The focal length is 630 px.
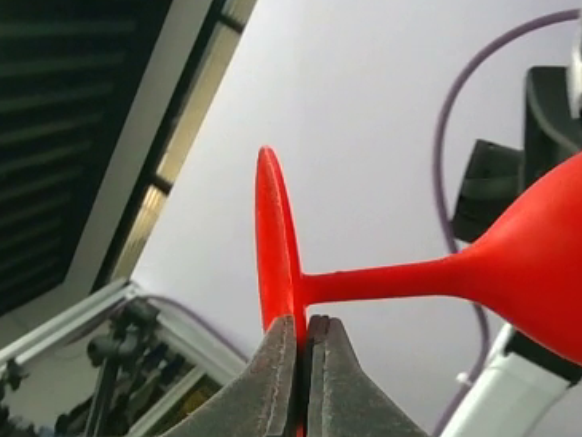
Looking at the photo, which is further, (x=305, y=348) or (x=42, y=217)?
(x=42, y=217)

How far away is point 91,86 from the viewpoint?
110.79 inches

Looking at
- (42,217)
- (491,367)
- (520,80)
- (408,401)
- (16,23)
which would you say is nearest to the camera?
(491,367)

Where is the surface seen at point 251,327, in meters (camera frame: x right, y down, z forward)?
(-0.059, 0.166, 0.950)

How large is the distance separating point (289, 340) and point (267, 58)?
2.362 feet

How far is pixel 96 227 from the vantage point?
3399 mm

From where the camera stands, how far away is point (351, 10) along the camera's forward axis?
0.739 m

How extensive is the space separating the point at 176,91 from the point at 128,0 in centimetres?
44.7

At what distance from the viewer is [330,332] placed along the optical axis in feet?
0.416

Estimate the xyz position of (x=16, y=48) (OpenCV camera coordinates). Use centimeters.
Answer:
(-97.4, -60.4, 232.5)

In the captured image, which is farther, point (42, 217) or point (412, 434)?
point (42, 217)

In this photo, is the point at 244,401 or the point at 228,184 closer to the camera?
the point at 244,401

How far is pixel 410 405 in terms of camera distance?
86.1 cm

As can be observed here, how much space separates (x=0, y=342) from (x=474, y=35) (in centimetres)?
290.4

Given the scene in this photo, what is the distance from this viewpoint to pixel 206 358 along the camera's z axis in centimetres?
95.8

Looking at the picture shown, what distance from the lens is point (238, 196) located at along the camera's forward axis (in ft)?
2.910

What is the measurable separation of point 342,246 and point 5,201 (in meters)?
2.278

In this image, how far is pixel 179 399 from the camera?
2.757 metres

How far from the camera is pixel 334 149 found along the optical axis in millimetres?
802

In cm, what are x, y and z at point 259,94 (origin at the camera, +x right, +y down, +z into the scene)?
(-4.0, -16.0, 82.5)

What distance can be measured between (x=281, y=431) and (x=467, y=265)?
3.77 inches

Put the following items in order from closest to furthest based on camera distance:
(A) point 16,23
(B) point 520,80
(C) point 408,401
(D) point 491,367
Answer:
(D) point 491,367 → (B) point 520,80 → (C) point 408,401 → (A) point 16,23

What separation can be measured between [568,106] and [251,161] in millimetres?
574
